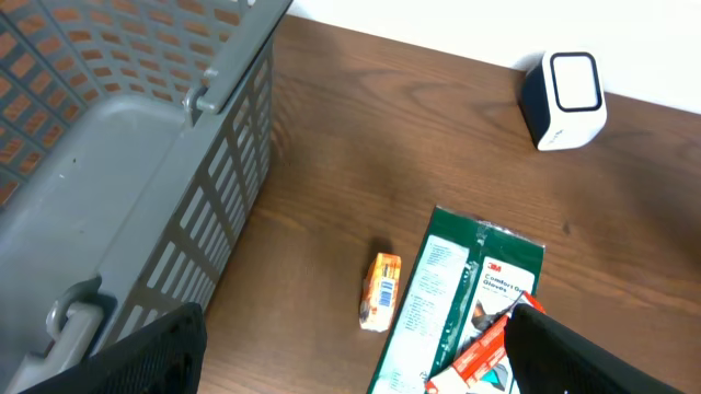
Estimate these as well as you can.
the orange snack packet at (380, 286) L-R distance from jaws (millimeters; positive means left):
-30
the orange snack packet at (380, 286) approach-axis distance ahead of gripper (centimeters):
21
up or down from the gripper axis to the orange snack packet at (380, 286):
down
